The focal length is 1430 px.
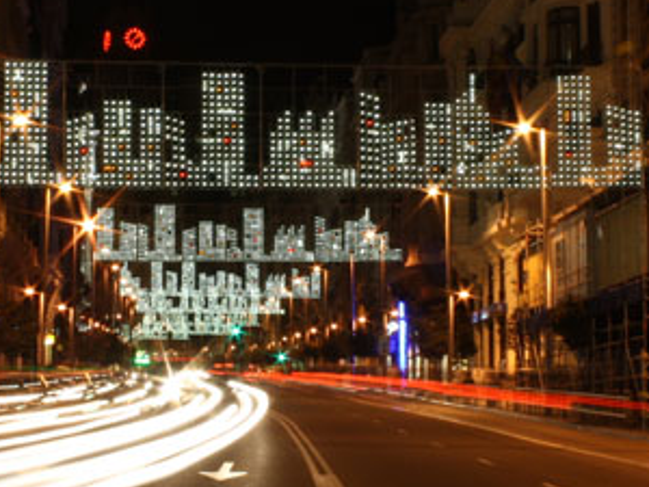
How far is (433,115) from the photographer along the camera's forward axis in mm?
51479

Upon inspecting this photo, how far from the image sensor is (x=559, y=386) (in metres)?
52.2

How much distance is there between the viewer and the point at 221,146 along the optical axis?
40.8 m

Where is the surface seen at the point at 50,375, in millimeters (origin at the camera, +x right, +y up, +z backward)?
(-12803, -6183, -66865)

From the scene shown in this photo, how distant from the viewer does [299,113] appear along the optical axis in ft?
148

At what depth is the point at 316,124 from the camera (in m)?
50.1

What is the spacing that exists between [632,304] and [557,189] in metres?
11.3

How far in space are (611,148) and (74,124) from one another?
29469 millimetres

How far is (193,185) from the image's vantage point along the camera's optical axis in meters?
40.5

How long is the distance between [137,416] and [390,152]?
1346 cm

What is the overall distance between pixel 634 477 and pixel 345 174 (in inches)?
826

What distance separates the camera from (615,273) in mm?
53687

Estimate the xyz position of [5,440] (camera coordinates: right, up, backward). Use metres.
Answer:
(-6.28, -3.88, -28.12)

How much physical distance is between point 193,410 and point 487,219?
32.7 meters

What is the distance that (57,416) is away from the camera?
124ft

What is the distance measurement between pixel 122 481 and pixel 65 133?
36.9 m

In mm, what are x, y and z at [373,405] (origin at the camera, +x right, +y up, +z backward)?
(1986, -6619, -58117)

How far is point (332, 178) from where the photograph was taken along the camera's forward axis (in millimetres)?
41076
